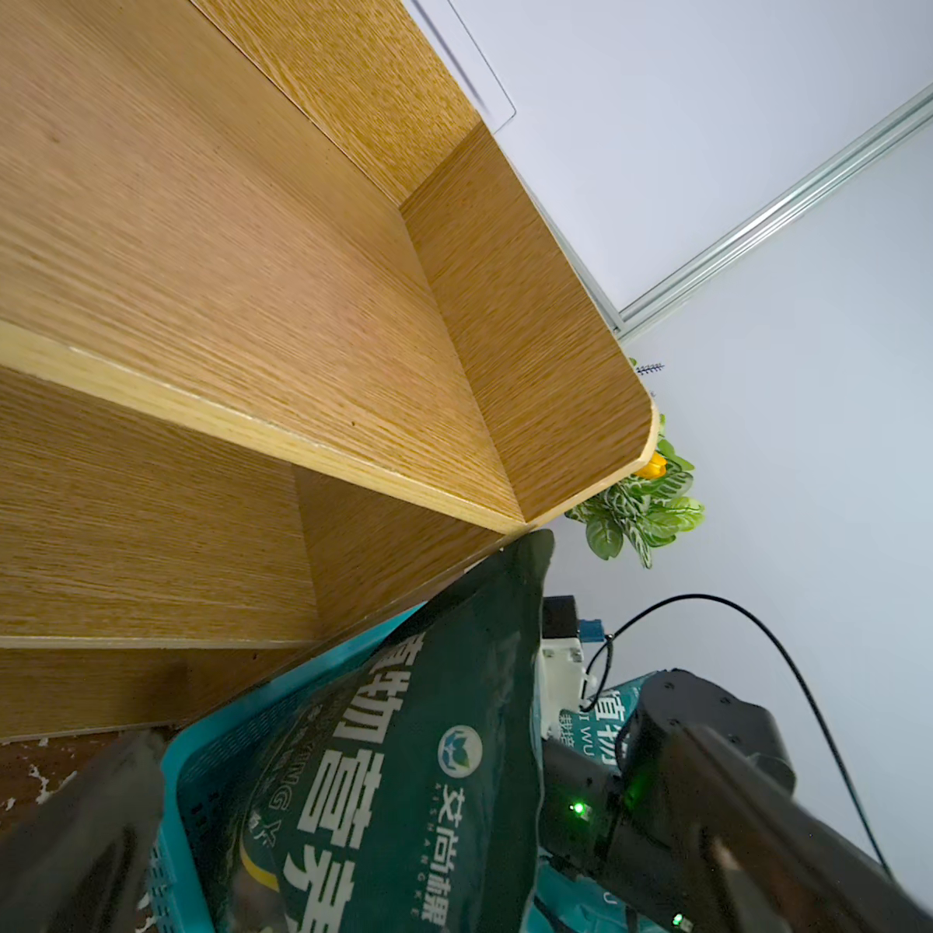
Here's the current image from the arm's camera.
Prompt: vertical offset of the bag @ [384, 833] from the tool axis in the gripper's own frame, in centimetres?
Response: Down by 13.1 cm

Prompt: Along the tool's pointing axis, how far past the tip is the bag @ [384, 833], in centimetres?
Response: 6.1 cm

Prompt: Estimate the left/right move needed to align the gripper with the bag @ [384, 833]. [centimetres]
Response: Left by 0.7 cm

